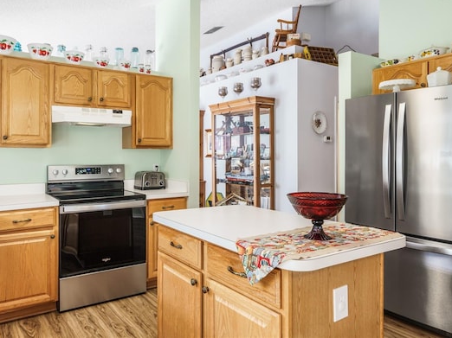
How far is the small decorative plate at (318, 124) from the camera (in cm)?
470.7
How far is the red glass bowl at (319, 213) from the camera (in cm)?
146.1
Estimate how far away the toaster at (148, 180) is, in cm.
380.3
